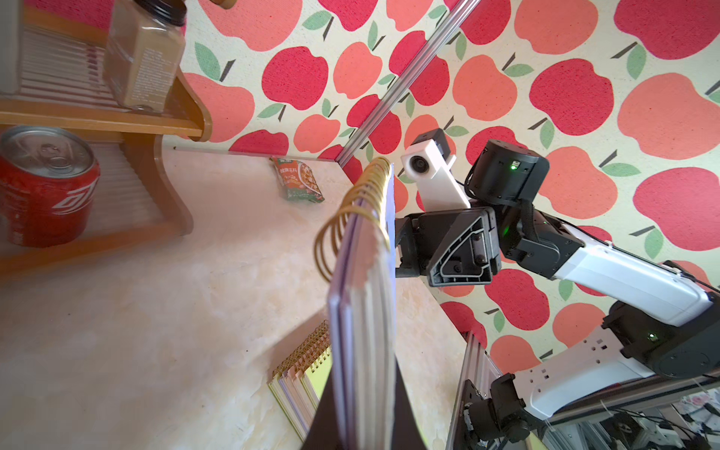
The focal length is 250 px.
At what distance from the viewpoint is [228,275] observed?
389mm

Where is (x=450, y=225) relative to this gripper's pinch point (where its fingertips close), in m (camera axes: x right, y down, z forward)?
(0.091, -0.046, 0.146)

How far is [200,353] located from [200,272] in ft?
0.347

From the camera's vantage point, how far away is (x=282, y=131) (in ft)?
2.195

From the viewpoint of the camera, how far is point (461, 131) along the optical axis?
0.767 metres

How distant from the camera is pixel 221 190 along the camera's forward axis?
0.479 meters

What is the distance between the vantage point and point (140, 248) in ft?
1.078

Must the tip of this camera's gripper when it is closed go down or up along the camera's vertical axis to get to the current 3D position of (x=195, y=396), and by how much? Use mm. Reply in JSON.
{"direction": "down", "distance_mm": 132}

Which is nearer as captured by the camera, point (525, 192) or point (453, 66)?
point (525, 192)

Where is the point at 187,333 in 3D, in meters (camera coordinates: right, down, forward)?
(-0.205, 0.130, 0.308)

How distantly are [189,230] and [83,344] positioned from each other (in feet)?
0.513

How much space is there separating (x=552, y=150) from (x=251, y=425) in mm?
841

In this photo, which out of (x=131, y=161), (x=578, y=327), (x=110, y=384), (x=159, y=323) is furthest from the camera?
(x=578, y=327)

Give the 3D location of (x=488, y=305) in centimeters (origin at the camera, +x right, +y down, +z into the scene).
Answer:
(42.3, 25.4, 79.7)

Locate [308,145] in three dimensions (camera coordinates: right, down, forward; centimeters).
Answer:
(-14.7, -22.2, 79.3)

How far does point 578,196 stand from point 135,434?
0.921 meters

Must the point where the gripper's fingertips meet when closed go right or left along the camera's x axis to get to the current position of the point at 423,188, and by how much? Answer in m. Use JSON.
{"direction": "right", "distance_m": 0.065}

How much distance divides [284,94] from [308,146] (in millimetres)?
221

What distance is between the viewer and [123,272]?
300 millimetres

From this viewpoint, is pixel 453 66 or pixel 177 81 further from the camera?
pixel 453 66

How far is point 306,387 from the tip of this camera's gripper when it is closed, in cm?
25.8

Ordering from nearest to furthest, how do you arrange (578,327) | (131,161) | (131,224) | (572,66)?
1. (131,224)
2. (131,161)
3. (572,66)
4. (578,327)

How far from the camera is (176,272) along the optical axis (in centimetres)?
34.1

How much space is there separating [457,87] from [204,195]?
2.399 ft

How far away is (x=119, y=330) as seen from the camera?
10.53 inches

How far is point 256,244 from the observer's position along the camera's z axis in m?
0.458
